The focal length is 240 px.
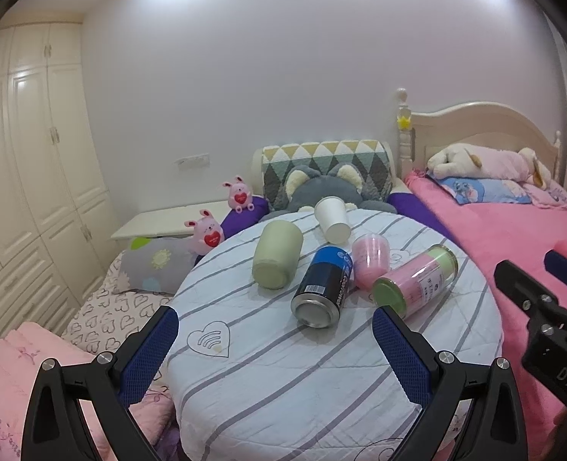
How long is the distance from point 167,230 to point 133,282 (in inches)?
14.56

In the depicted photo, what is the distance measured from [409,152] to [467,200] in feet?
1.50

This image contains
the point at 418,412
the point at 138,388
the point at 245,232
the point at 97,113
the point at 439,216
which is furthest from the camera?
the point at 97,113

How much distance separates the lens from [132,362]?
6.0cm

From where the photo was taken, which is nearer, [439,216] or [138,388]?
[138,388]

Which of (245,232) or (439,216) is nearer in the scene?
(245,232)

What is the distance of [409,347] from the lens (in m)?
0.07

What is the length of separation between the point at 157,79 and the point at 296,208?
1.25 meters

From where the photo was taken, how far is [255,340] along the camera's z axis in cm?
27.9

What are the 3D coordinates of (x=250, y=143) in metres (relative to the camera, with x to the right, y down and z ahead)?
(-0.192, -0.512, 1.309)

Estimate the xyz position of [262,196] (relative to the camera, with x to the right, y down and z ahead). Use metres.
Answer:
(-0.107, -0.179, 1.213)

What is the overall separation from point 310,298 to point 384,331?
0.18 metres

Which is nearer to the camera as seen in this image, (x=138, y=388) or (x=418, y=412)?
(x=138, y=388)

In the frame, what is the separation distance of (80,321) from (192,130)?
52.01 inches

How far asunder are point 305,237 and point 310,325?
0.787 ft

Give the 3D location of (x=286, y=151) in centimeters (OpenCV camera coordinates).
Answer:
(1.9, -41.8, 119.8)

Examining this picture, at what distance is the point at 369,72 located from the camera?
3.259 feet

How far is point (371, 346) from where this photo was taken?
24.7 cm

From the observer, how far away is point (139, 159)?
144.3cm

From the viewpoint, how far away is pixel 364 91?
1056mm

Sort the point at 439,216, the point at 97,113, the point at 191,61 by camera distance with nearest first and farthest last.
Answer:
the point at 439,216 → the point at 191,61 → the point at 97,113

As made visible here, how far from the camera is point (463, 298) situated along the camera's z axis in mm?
269

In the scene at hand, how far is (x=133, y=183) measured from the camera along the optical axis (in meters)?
1.55
